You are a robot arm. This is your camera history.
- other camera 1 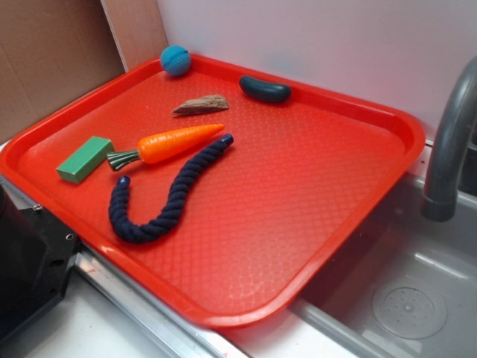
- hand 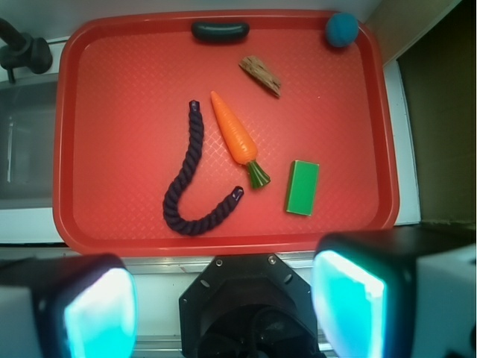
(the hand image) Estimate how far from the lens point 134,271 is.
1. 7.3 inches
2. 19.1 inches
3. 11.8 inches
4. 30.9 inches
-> 3
